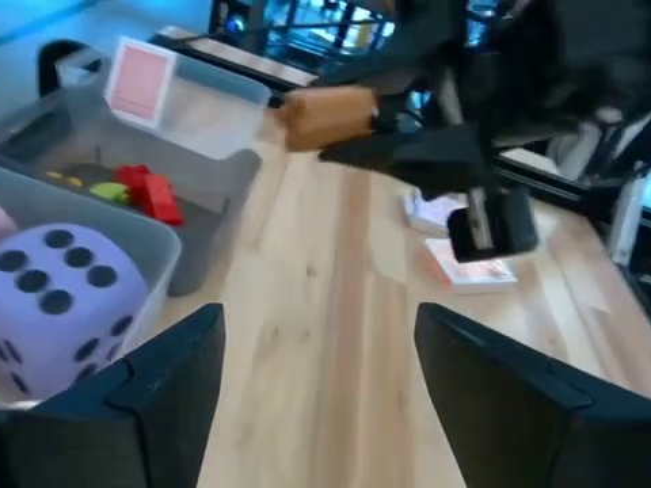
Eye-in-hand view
estimated depth of the spot at <570, 338>: 49.0 centimeters
depth reading for the spot at <77, 397>: 5.8 centimeters
the spot at <109, 164> depth value: 44.0 centimeters
the spot at <8, 71> to the spot at <570, 338> straight line: 251.2 centimeters
